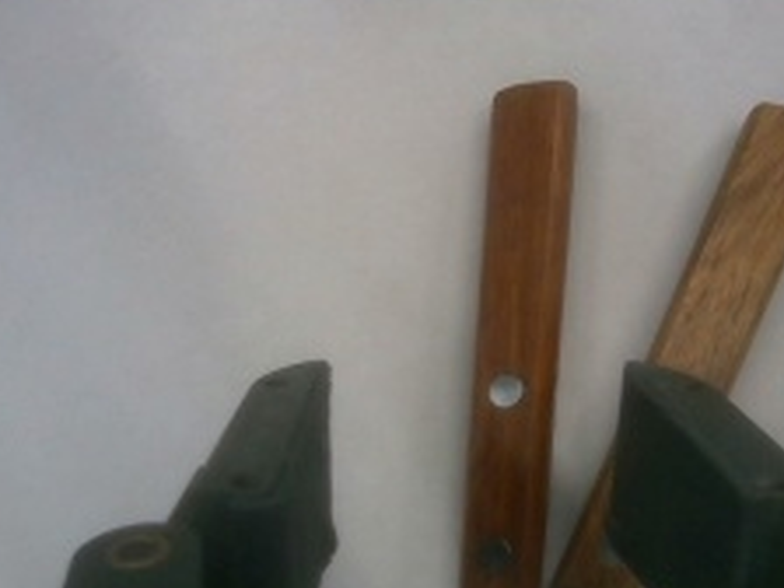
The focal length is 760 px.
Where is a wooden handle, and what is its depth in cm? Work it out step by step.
Location: (523, 288)
Opposite edges: (479, 354), (555, 359)
Size in pixels = sqrt((555 - 479)^2 + (359 - 354)^2) = 76 px
Physical size ≈ 1.3 cm
Depth = focal length * physical size / size in pixels = 760 * 1.3 / 76 = 13.0 cm
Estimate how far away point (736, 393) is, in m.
0.138
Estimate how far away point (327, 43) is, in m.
0.165
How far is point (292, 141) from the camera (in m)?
0.160
